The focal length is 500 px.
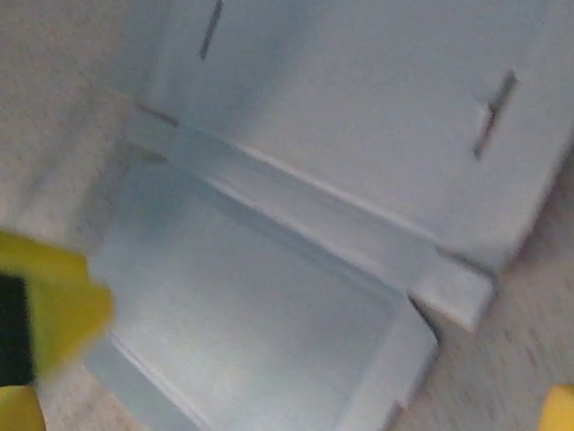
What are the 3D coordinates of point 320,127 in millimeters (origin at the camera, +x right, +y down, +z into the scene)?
(19, -49, 282)

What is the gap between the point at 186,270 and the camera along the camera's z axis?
327 millimetres

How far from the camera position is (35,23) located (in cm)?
46.1

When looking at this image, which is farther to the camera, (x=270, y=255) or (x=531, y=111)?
(x=270, y=255)

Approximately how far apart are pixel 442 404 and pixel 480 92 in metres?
0.147

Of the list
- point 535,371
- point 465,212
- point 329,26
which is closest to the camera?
point 535,371

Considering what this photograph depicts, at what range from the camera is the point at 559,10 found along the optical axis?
0.724ft

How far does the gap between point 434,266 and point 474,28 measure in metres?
0.115

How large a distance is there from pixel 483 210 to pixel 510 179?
0.70 inches

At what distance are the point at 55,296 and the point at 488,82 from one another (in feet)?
0.670

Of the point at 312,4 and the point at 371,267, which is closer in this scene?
the point at 371,267

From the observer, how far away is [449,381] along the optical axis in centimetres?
23.0

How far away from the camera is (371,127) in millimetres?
265

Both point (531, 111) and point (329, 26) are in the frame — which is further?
point (329, 26)

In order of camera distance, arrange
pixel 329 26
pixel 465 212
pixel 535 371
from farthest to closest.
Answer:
pixel 329 26 → pixel 465 212 → pixel 535 371

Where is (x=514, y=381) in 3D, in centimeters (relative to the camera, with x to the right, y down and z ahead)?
(9.8, 7.2, 21.5)

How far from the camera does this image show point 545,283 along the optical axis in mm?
213

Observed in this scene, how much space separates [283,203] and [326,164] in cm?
3.5

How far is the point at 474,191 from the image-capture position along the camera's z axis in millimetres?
233

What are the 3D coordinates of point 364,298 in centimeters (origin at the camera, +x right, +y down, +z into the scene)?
(4.0, 4.3, 25.6)

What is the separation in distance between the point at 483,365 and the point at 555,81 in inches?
5.07

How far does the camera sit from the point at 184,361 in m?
0.319

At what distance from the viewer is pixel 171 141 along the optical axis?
34.6 centimetres
